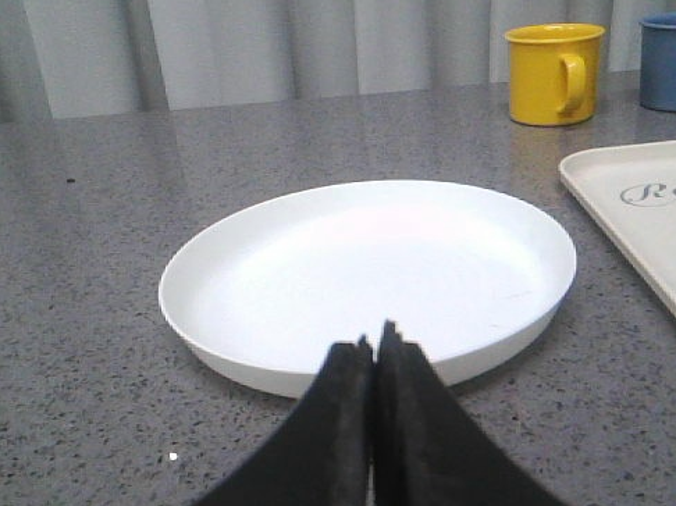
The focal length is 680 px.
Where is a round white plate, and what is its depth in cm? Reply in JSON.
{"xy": [308, 270], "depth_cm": 34.7}
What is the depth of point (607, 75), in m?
0.703
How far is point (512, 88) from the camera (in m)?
0.561
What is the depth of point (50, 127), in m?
0.683
